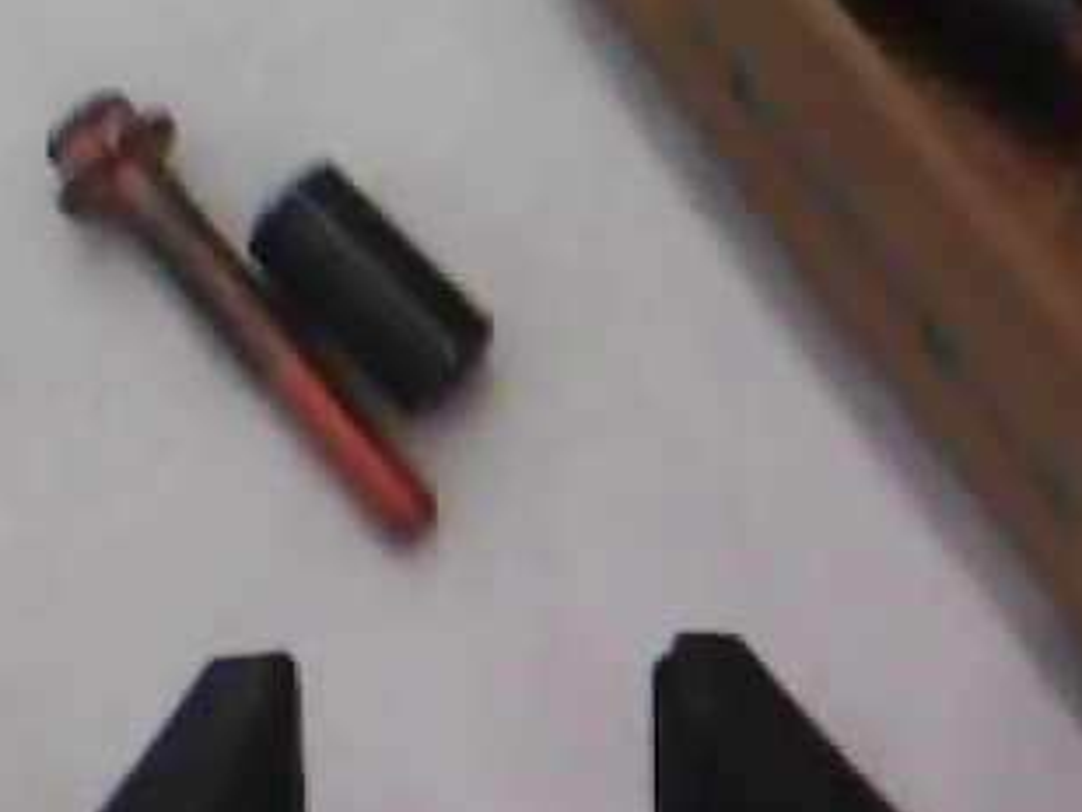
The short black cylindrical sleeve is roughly 17 millimetres across.
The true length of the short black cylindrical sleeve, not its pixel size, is 37 millimetres.
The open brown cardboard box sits 238 millimetres from the camera.
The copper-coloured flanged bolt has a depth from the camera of 238 millimetres.
